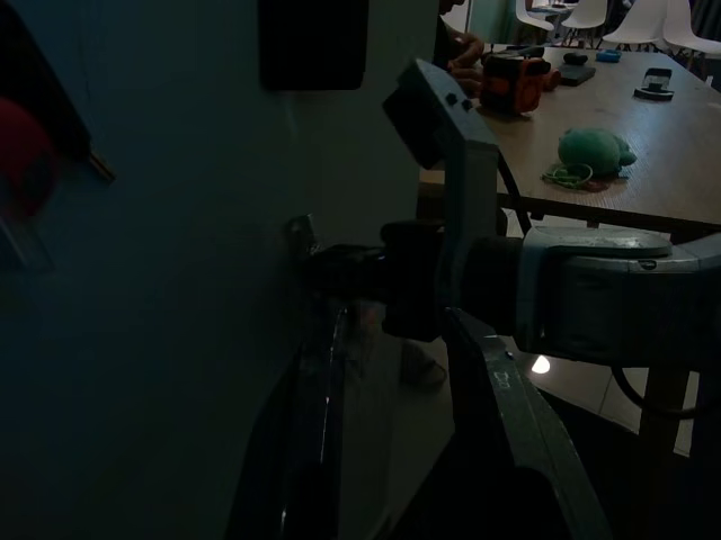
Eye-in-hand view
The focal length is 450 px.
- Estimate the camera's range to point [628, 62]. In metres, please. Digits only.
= 1.060
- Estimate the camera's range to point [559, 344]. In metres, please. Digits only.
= 0.207
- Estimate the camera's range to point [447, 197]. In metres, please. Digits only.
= 0.218
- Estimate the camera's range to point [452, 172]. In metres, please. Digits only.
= 0.216
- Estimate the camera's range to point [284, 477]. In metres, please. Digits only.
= 0.067
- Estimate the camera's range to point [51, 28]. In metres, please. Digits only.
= 0.168
